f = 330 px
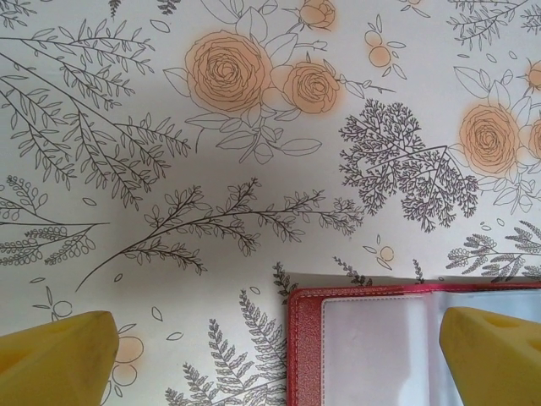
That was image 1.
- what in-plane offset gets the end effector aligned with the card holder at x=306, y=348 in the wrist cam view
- Pointing the fingers straight at the card holder at x=306, y=348 calls for a shift of 1.3 centimeters to the right and 5.3 centimeters down.
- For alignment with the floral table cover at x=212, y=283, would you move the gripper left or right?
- Relative to my fingers, the floral table cover at x=212, y=283 is on my left.
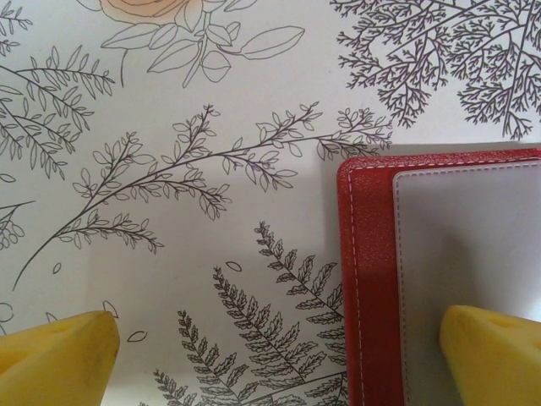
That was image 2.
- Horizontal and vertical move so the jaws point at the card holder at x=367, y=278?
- The in-plane displacement between the gripper axis and the card holder at x=367, y=278 amounts to 2.5 centimeters to the right and 1.2 centimeters up.
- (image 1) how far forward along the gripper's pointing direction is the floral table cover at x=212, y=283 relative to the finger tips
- Projected onto the approach axis, the distance from the fingertips to the floral table cover at x=212, y=283 comes to 4.6 centimeters.
